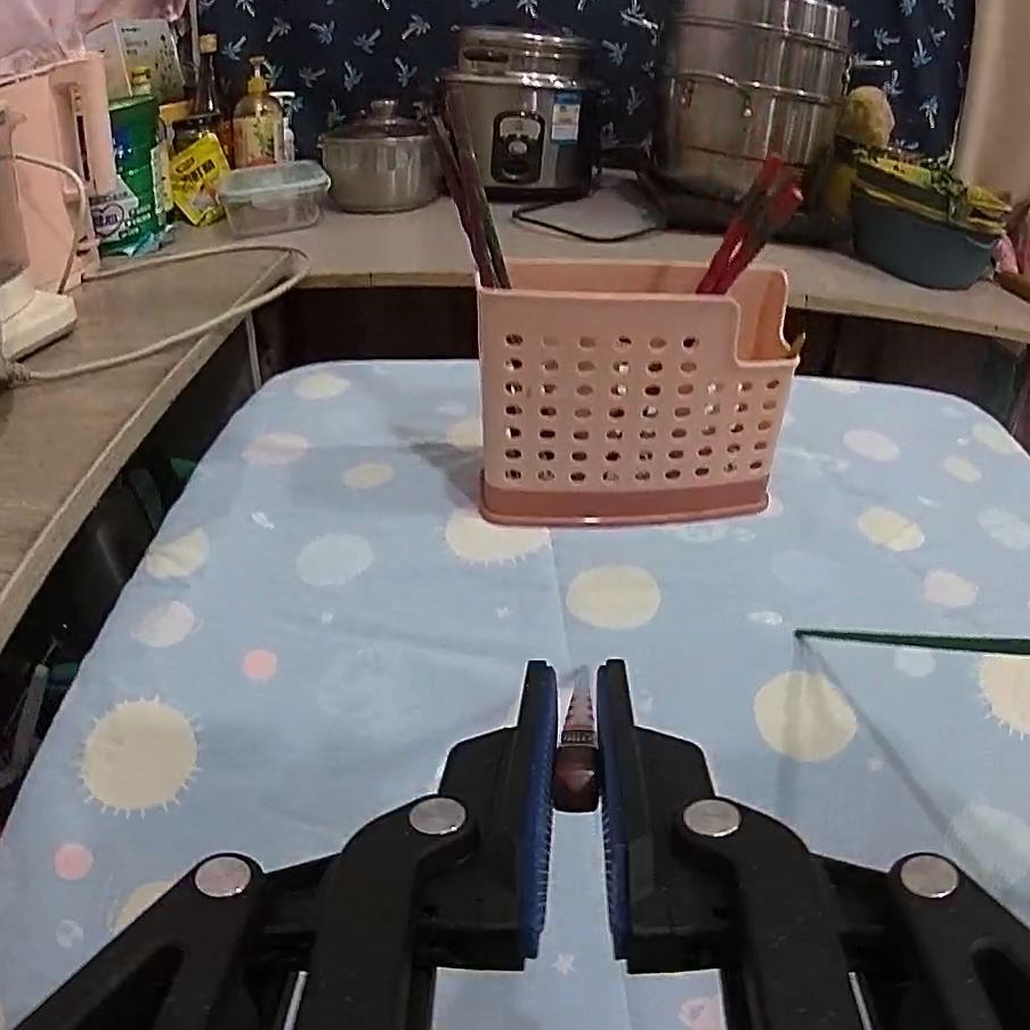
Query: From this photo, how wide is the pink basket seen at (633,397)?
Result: 18.3 cm.
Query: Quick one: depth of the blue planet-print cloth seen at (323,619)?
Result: 35.1 cm.
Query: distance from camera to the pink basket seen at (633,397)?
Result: 38.7 cm.
